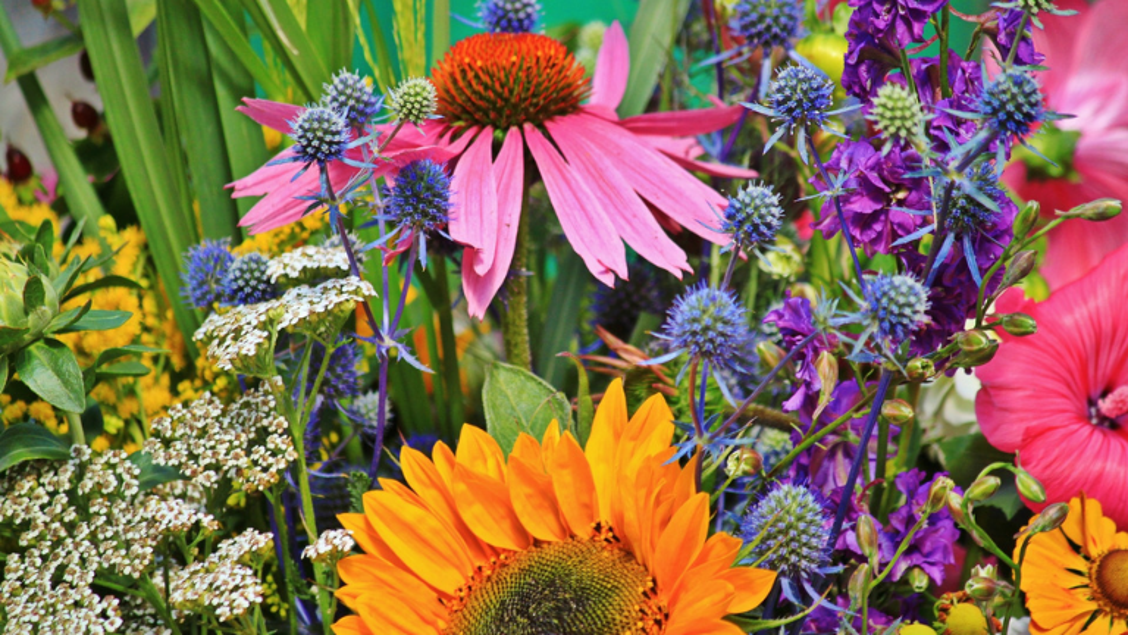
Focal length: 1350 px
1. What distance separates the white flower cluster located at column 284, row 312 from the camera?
0.263 m
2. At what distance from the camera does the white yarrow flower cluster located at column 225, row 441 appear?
0.273 m
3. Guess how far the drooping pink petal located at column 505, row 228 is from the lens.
0.290 m
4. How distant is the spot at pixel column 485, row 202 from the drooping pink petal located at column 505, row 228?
0.007 m
